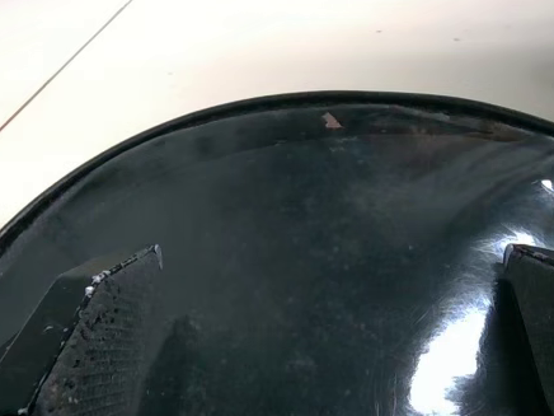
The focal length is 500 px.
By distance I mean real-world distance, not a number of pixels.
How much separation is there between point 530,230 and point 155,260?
0.273ft

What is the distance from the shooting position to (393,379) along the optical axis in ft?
0.308

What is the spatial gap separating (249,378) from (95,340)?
1.50 inches

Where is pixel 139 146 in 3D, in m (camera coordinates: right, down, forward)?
(-0.041, -0.018, 0.150)

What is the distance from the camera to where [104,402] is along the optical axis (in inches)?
2.82

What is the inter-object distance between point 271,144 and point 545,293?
3.37 inches

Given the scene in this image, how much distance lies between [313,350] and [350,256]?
0.025 metres

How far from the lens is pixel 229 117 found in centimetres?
15.1

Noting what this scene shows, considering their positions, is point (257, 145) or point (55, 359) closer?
point (55, 359)

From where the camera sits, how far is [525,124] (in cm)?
13.0

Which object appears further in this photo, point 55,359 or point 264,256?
point 264,256

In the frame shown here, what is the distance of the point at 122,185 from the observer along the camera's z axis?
5.64 inches

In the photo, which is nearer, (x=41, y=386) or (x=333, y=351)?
(x=41, y=386)

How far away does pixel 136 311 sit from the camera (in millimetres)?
89

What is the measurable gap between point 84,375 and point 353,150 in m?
0.095

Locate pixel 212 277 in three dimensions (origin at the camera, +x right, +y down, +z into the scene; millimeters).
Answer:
(-15, 17, 118)

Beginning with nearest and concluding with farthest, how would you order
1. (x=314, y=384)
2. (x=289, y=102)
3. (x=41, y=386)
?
(x=41, y=386)
(x=314, y=384)
(x=289, y=102)

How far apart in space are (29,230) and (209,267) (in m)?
0.055

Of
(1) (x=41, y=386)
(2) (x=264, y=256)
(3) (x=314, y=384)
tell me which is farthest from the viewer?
(2) (x=264, y=256)

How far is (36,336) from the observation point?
64 millimetres

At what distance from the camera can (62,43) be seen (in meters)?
0.280

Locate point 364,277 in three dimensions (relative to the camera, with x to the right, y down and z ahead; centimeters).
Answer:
(1.9, 1.6, 11.1)

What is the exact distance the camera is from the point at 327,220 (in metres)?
0.124
